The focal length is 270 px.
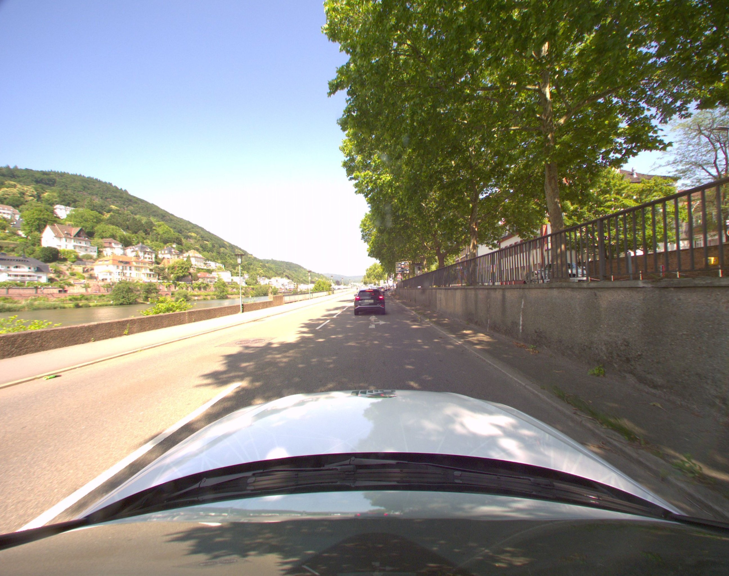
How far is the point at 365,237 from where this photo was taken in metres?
42.1

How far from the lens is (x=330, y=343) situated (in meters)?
7.53

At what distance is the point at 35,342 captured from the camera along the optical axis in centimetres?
779

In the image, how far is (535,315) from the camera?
5.86 m

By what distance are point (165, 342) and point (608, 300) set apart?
11351mm

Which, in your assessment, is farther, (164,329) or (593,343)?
(164,329)

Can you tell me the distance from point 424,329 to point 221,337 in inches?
281

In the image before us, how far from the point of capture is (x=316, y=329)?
1014cm

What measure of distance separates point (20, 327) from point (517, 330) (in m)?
14.8

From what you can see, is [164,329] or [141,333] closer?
[141,333]

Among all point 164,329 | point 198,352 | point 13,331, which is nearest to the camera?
point 198,352

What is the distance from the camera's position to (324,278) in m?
59.0

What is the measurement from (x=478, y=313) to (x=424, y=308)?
26.6ft

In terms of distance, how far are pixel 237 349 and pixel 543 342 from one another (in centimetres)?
721

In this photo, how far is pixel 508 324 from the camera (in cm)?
706

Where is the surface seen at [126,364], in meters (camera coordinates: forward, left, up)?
(6.29, 5.62, -1.78)

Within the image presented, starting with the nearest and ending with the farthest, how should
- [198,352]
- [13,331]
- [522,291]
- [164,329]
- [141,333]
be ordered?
1. [522,291]
2. [198,352]
3. [13,331]
4. [141,333]
5. [164,329]

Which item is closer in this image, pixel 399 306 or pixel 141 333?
pixel 141 333

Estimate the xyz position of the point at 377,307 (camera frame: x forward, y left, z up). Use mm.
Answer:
(14965, -401, -1129)

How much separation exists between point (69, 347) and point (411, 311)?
14.3 metres

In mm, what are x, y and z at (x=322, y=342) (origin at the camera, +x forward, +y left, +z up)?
(7764, 1352, -1564)

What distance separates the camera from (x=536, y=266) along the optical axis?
19.7 feet

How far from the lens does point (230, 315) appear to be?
17.5 m
